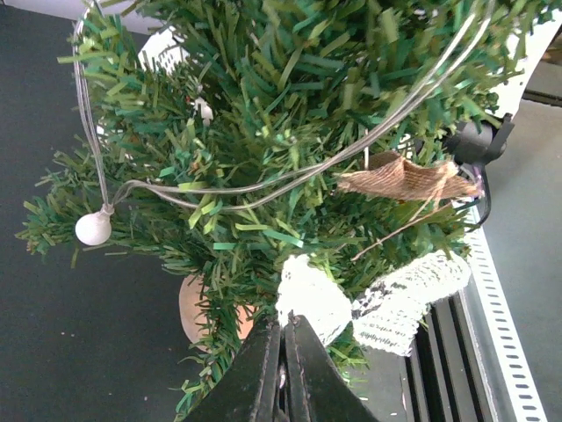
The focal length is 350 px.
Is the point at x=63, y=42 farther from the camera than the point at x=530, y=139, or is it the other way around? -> The point at x=530, y=139.
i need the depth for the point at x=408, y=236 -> 127 millimetres.
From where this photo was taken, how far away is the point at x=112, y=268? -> 379 millimetres.
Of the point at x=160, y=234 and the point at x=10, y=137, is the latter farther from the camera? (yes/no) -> Yes.
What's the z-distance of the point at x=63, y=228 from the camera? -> 186 millimetres.
